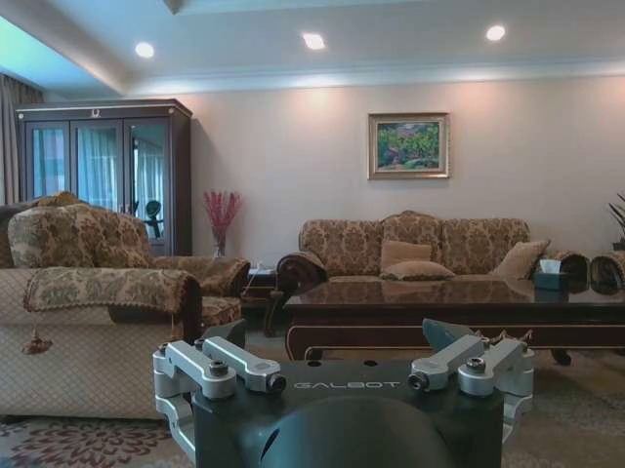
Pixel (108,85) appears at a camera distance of 12.3 feet.
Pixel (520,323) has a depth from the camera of 5.4 feet.
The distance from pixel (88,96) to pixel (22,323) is 11.0 feet.
